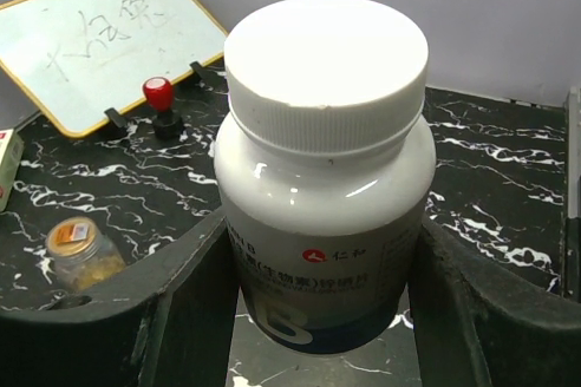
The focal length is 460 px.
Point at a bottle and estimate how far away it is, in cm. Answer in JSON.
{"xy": [326, 144], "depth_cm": 7.9}
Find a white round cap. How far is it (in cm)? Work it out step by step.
Pixel: (328, 70)
Opposite edges: (227, 74), (425, 74)
Span in the image = 425 − 227 = 198 px
Real span ≈ 3.5 cm
Depth = focal length × real span ÷ span in the image = 460 × 3.5 ÷ 198 = 8.1 cm
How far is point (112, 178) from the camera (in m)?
0.560
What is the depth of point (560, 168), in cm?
56.4
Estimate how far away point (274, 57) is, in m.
0.084
